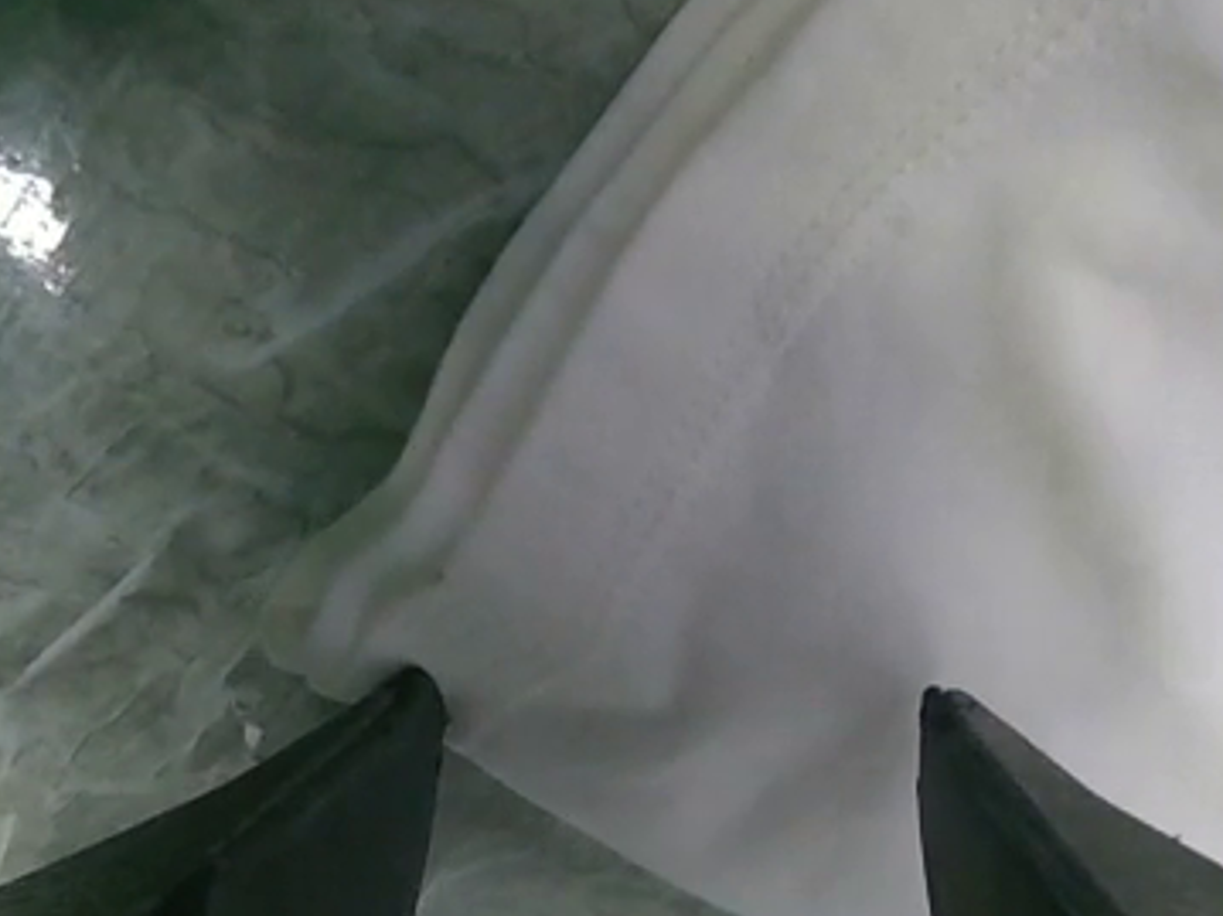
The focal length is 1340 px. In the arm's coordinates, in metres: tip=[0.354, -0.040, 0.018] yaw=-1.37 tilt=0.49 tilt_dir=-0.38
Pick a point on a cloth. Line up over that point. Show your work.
Cloth: pixel (1149, 291)
Going straight down, the gripper lands at: (649, 662)
Gap right in the image ≈ 0.059 m
Gap up in the image ≈ 0.042 m
Image right, in the arm's axes = (cos(yaw), sin(yaw)) = (cos(-1.37), sin(-1.37)) = (0.199, -0.980)
Image up, in the arm's axes = (-sin(yaw), cos(yaw)) = (0.980, 0.199)
Move = gap right × image right + gap up × image up = 0.059 × (0.199, -0.980) + 0.042 × (0.980, 0.199) = (0.053, -0.049) m
Goal = tip + move = (0.354, -0.040) + (0.053, -0.049) = (0.407, -0.089) m
Distance to move = √(0.053² + (-0.049)²) = 0.072 m
Lined up already (within 0.02 m)? 0.072 ≥ 0.02, so no
